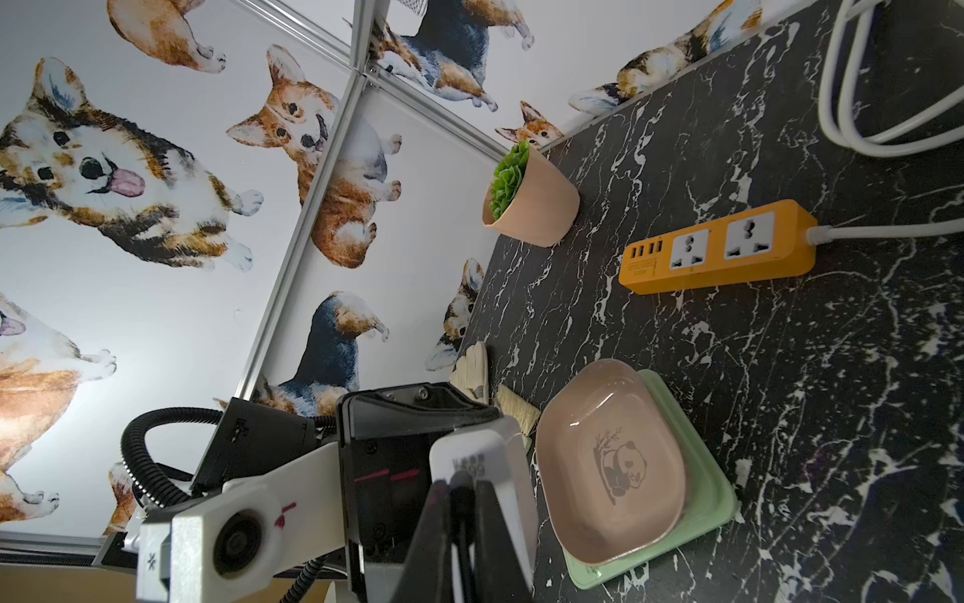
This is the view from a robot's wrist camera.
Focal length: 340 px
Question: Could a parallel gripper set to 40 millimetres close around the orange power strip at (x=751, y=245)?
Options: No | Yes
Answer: No

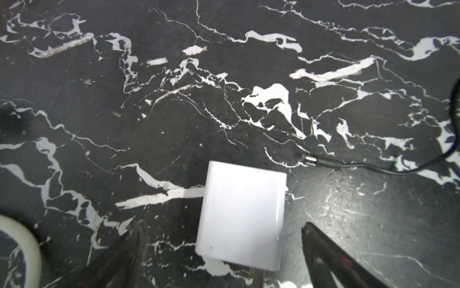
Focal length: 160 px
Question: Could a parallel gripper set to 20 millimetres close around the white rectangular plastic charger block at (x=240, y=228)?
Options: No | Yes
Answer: No

